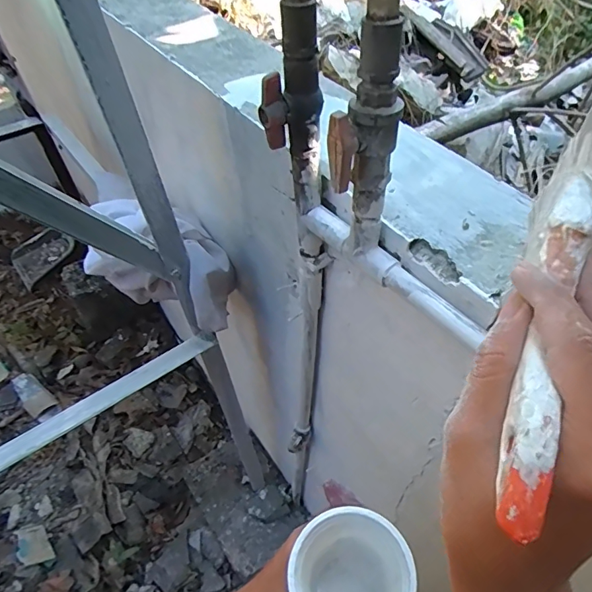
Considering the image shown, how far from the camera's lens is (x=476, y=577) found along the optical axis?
7.21 inches

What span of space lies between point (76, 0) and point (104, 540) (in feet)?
5.04

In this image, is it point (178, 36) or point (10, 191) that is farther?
point (178, 36)

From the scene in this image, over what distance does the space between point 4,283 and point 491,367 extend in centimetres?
282.5

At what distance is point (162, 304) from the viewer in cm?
201.5

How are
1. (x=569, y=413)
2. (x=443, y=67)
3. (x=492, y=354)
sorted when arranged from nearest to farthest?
(x=569, y=413)
(x=492, y=354)
(x=443, y=67)

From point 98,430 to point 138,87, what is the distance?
4.295 feet

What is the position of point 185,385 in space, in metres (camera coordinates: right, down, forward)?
(-0.447, 0.365, 1.864)

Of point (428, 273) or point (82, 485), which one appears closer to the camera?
point (428, 273)

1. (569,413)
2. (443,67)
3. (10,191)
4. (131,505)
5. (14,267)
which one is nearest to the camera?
(569,413)

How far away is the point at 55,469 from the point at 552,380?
1927 millimetres

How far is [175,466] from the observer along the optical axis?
1651 mm

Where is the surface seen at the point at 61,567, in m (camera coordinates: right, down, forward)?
(-0.754, 0.879, 1.478)

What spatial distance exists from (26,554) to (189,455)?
58.2 cm

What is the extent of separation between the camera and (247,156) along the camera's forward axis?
2.077ft

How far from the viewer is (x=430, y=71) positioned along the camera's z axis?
197.2 cm

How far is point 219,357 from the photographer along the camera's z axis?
98.4cm

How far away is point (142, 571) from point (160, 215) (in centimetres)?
129.3

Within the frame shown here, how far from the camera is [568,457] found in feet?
0.48

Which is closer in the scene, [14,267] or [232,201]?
[232,201]

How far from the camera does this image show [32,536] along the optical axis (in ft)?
5.05

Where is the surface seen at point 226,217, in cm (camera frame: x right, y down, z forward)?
(-12.6, -14.4, 84.1)

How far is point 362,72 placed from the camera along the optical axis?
1.128 feet
